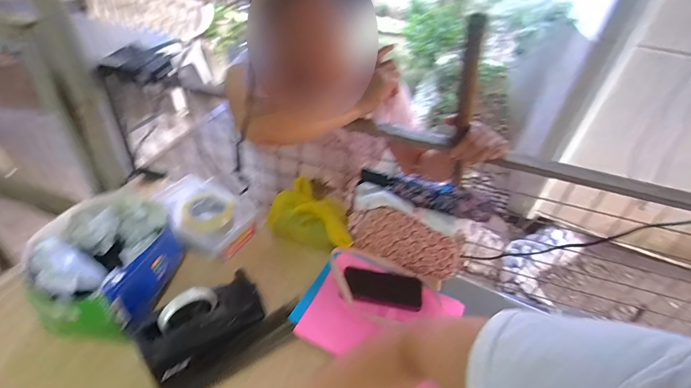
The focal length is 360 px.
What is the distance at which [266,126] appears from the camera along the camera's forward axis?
124.0 cm

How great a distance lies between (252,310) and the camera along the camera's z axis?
66.5cm

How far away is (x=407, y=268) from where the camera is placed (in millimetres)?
814

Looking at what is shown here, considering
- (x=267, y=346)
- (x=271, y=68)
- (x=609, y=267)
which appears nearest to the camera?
(x=267, y=346)

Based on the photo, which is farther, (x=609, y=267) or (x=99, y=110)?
(x=99, y=110)

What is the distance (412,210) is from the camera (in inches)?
28.61

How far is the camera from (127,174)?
102.5 centimetres

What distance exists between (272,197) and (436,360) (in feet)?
2.19

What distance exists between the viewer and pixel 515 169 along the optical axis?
708 mm

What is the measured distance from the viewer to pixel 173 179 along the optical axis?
103.0 cm

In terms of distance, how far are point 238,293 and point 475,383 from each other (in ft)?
1.67

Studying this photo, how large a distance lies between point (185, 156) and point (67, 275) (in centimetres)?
44.0

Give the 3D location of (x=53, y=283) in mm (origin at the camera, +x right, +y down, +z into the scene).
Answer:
(-482, 147, 588)

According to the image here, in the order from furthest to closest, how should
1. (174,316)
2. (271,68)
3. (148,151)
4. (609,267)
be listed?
(271,68), (148,151), (609,267), (174,316)

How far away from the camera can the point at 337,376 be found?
1.419 feet

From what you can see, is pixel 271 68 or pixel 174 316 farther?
pixel 271 68

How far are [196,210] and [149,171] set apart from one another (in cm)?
29.6

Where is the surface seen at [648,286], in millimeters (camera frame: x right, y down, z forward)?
(703, 215, 828)

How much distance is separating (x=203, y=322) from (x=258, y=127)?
0.77m

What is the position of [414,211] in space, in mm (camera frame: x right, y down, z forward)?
(140, 36, 726)

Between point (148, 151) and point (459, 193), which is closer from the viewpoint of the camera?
point (459, 193)

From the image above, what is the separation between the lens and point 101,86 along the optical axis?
34.54 inches

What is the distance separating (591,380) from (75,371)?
769 millimetres
